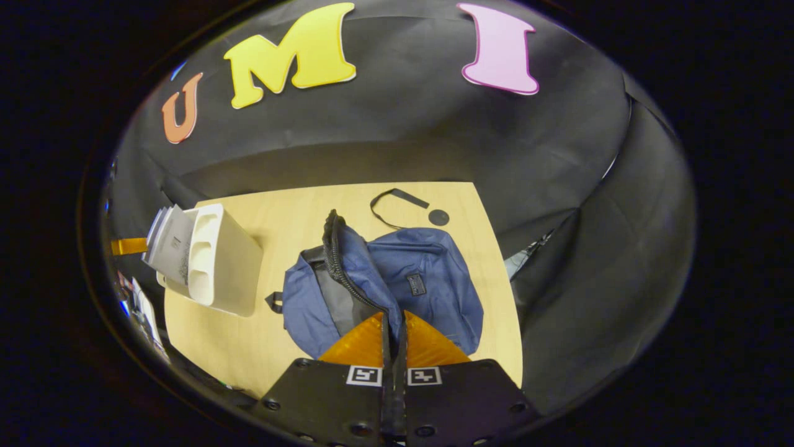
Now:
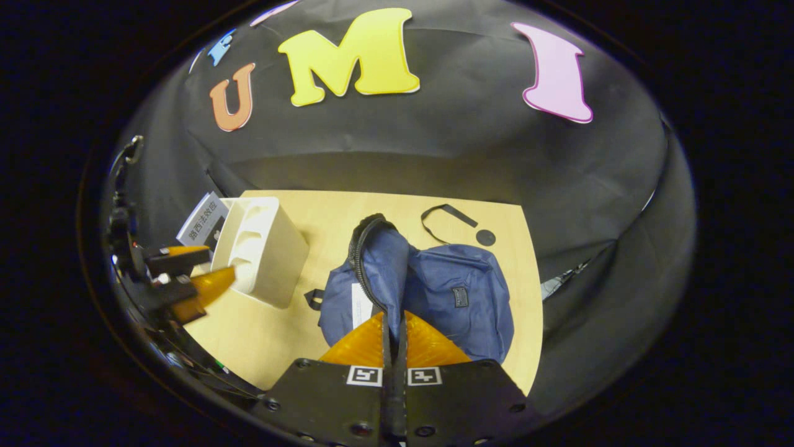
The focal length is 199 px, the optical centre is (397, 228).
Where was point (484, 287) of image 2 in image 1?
[440, 271]
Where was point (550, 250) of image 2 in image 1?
[509, 224]
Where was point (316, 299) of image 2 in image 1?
[277, 302]
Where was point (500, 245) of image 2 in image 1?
[454, 224]
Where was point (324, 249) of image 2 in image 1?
[276, 250]
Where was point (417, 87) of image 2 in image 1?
[353, 75]
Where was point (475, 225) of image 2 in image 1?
[426, 206]
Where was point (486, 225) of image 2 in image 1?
[438, 205]
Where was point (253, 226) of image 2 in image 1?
[204, 236]
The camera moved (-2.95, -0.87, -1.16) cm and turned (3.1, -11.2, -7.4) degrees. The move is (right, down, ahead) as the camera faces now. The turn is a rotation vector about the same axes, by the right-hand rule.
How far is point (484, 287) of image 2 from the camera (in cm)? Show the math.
Match in image 1: (440, 271)
Lens distortion: too large to triangulate
Depth by eye ≈ 36.5 cm
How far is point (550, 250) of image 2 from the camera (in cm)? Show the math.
Match in image 1: (509, 224)
Lens distortion: too large to triangulate
Depth by eye ≈ 60.7 cm
